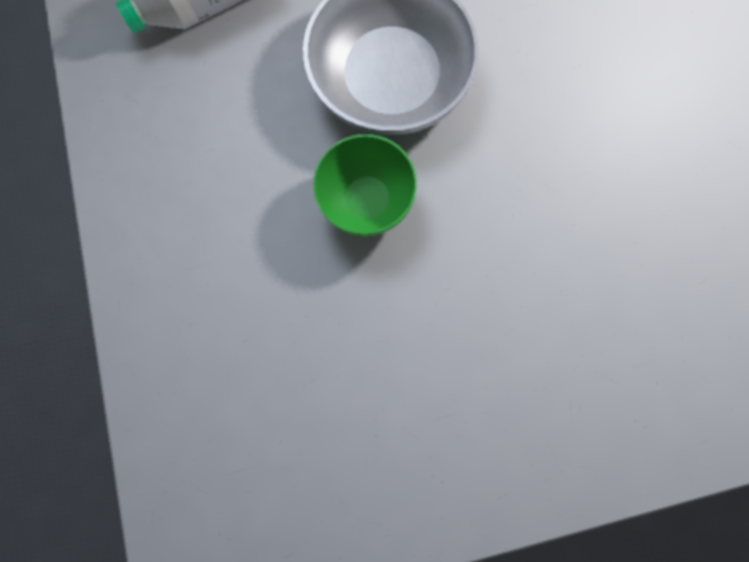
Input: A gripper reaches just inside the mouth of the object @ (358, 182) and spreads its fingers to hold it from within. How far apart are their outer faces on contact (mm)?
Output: around 83 millimeters
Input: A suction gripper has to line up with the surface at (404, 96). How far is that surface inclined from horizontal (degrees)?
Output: around 0 deg
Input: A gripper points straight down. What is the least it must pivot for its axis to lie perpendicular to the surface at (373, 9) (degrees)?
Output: around 38 deg
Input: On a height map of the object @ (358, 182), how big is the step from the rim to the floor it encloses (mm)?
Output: around 40 millimeters
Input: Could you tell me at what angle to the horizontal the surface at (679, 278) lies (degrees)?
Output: around 0 deg
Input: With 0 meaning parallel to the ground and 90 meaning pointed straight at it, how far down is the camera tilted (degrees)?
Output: around 79 deg
